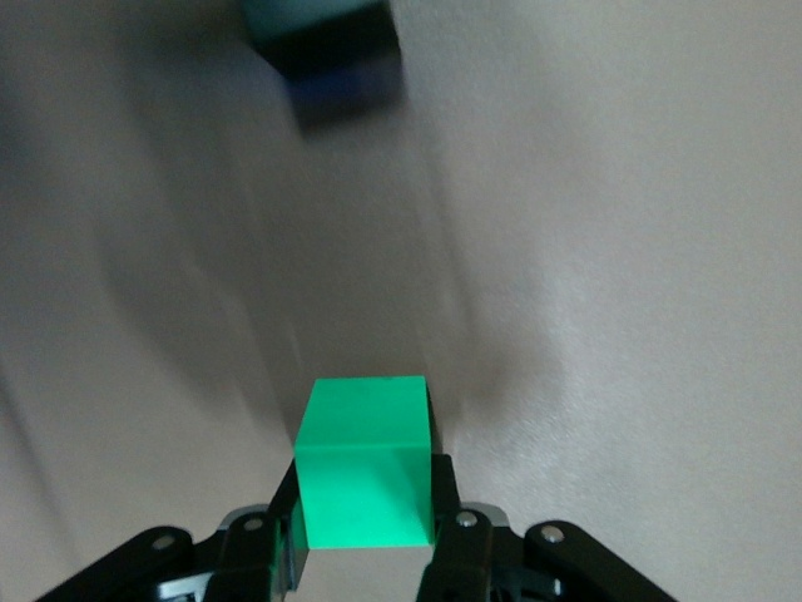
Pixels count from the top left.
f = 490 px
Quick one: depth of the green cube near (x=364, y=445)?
12.5 centimeters.
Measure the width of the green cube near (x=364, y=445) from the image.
3.5 centimeters.
